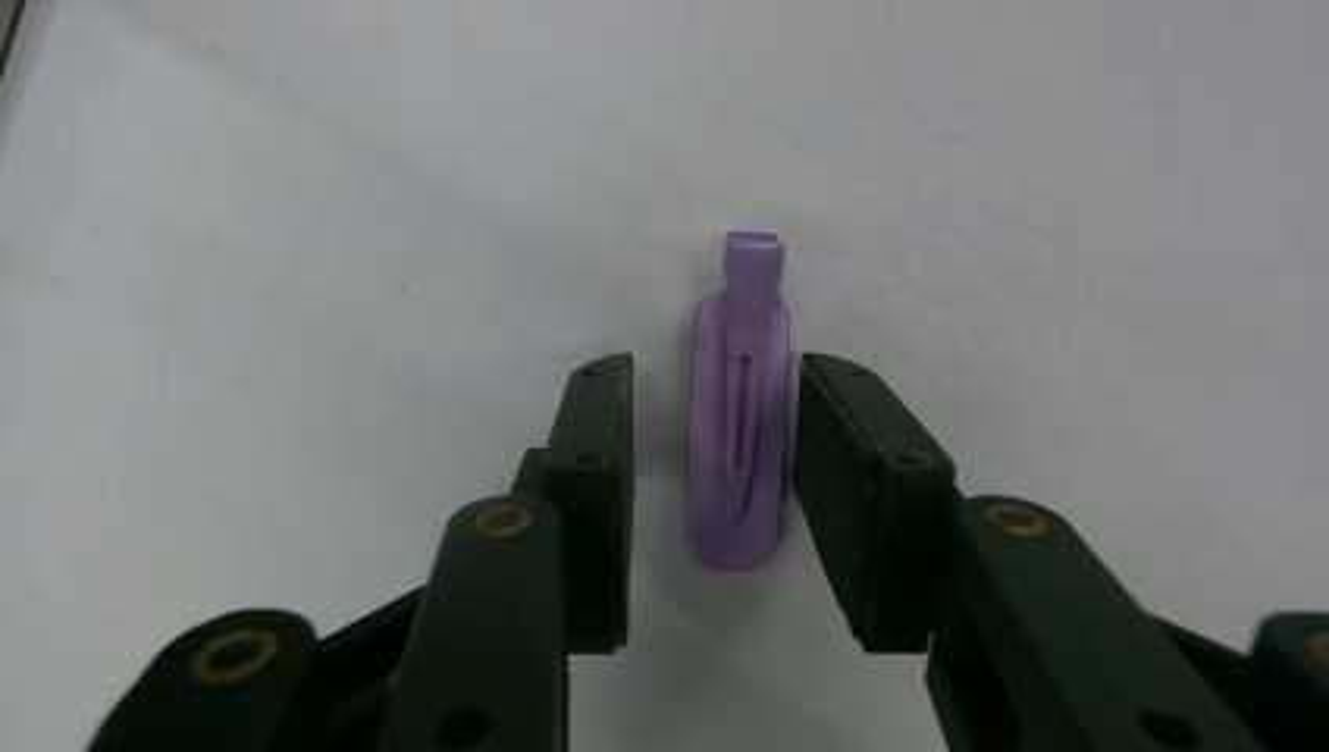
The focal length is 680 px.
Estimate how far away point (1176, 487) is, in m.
0.106
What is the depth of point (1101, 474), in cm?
10.7
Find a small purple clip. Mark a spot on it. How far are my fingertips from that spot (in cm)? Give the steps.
Where the fingertips would meet: pixel (717, 415), depth: about 11.2 cm
Small purple clip: pixel (738, 424), depth: about 9.1 cm
Forward = object depth - fingertip depth = 9.1 - 11.2 = -2.1 cm
Right of the fingertips: about 0.1 cm
Down from the fingertips: about 0.0 cm
Total distance = sqrt(forward^2 + right^2 + down^2) = sqrt((-2.1)^2 + 0.1^2 + 0.0^2) = 2.1 cm
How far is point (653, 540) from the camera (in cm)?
11.3
